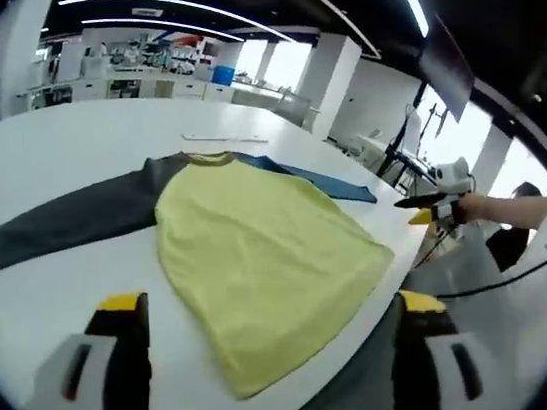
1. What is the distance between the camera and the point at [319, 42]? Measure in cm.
368.9
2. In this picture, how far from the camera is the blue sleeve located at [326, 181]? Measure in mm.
575
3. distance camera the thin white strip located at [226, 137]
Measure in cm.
61.6
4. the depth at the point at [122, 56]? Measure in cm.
321.7
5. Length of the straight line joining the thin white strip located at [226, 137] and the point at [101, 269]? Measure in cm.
53.1
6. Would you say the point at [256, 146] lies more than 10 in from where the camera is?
yes
